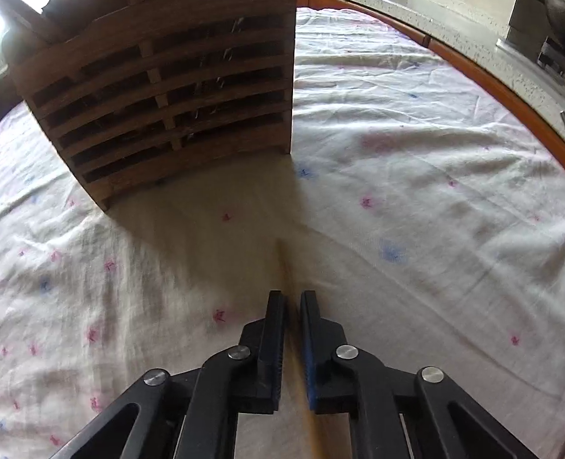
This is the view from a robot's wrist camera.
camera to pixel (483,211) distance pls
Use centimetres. 15.1
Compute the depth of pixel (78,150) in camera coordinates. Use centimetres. 11.5
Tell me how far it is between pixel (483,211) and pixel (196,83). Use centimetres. 19.2
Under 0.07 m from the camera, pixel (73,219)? Nope
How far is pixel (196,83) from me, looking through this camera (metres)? 0.117
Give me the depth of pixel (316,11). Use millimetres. 389
